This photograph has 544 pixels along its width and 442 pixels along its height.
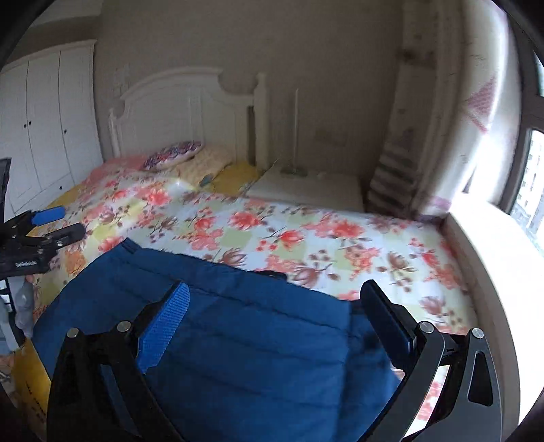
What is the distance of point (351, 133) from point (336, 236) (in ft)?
2.711

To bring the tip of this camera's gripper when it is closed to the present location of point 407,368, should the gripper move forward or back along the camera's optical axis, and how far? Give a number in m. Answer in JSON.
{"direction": "back", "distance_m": 0.076}

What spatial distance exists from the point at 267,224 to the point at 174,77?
1.289 meters

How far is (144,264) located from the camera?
30.1 centimetres

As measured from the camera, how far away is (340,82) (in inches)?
34.33

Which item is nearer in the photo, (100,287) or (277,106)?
(100,287)

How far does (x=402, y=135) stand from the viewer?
0.678 metres

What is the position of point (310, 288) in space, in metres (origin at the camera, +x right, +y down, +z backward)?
(0.060, 0.103, -0.328)

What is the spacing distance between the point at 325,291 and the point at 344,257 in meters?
0.093

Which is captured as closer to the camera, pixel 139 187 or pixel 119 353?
pixel 119 353

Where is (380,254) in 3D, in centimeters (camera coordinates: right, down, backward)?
(21.9, 6.1, -38.9)

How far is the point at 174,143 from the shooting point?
1.211 metres

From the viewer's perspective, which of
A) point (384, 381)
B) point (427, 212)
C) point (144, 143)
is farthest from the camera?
point (144, 143)

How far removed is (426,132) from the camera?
0.506 meters

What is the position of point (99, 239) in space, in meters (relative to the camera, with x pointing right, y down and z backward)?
(-0.433, 0.035, -0.390)

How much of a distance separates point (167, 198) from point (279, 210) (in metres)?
0.339

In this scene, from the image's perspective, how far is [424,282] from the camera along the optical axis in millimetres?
319

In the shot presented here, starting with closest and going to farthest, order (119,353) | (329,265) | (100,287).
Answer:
(119,353) → (100,287) → (329,265)

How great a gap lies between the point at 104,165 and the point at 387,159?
203.6 cm

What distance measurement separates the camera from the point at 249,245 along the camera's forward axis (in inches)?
16.29

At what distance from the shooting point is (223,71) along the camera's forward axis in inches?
38.82

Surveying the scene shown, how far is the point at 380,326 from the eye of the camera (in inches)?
3.18

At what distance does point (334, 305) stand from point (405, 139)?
75.2 cm

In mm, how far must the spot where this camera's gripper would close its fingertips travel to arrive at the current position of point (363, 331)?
184

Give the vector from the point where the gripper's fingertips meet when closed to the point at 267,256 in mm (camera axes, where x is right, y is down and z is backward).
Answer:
(-13, 22, -260)

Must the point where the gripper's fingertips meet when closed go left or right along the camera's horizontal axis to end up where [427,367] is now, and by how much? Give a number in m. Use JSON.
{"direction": "right", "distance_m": 0.049}

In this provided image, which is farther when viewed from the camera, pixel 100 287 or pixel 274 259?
pixel 274 259
